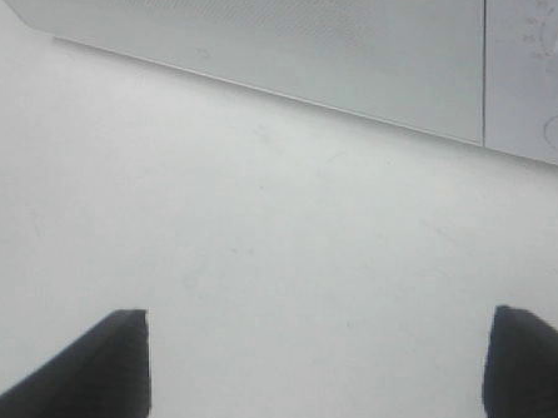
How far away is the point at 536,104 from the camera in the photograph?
26.0cm

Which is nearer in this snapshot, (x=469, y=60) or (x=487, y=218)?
(x=469, y=60)

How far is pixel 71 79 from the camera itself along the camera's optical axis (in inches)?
17.89

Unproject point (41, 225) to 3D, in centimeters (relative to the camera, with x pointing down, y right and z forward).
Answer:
(1.0, -14.6, 39.9)

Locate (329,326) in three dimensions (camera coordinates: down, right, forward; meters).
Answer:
(0.058, 0.025, 0.312)

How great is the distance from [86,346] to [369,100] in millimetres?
244

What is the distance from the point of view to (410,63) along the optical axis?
0.28 metres

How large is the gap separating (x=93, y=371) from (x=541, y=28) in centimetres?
19.7

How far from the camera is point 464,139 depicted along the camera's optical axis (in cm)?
31.0

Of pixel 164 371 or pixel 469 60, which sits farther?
pixel 164 371

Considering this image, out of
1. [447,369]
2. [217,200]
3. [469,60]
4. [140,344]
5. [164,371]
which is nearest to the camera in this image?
[140,344]

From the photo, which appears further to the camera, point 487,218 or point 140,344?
point 487,218

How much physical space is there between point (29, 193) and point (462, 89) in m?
0.28

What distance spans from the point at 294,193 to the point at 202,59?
0.317 feet

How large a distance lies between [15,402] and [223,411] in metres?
0.23

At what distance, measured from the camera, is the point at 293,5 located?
280 millimetres

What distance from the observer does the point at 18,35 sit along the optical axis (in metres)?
0.50

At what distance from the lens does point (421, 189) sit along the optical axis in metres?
0.33

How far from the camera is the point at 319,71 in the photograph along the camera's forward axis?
319 millimetres

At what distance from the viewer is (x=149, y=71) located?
43.5 centimetres

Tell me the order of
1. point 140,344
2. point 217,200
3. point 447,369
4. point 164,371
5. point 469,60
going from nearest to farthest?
point 140,344 < point 469,60 < point 447,369 < point 164,371 < point 217,200

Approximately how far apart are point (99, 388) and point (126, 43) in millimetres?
335

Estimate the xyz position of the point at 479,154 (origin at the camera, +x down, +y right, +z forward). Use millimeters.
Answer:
(-29, 108, 332)
